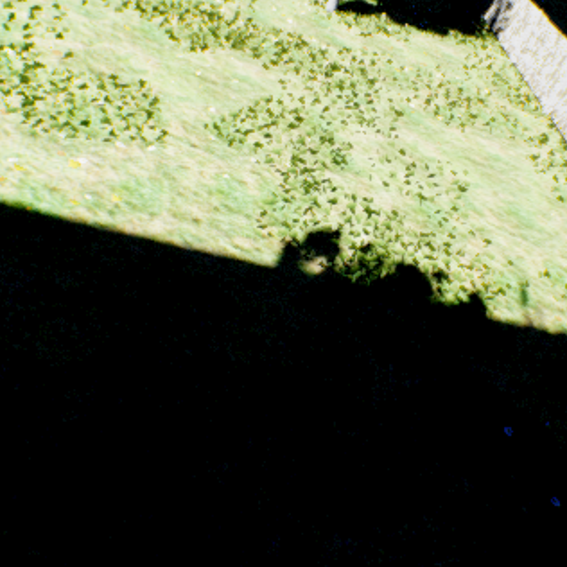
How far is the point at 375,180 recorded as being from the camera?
6.89 m

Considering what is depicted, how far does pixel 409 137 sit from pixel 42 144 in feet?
15.7

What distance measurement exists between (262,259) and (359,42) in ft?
21.6

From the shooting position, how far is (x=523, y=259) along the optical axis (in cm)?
662

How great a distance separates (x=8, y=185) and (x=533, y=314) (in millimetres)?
5166

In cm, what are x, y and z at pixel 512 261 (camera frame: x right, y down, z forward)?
(271, -27, 653)

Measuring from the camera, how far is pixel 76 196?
17.3 ft

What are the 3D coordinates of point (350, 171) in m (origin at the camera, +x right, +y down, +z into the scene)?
(0.84, -1.39, 6.87)

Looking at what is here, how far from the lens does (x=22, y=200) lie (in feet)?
16.7

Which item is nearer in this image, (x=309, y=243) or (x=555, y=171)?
(x=309, y=243)

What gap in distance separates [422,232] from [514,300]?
1233 millimetres

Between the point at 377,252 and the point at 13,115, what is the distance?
3829 mm

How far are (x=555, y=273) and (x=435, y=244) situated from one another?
5.29 ft

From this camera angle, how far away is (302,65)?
28.2 ft

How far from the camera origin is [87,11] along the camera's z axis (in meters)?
7.74

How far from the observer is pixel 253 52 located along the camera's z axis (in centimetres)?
819

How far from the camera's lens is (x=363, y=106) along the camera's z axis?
27.0 feet

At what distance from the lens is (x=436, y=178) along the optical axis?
7369 millimetres

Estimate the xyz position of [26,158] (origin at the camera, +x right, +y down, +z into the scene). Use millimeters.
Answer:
(-2292, -1171, 5423)
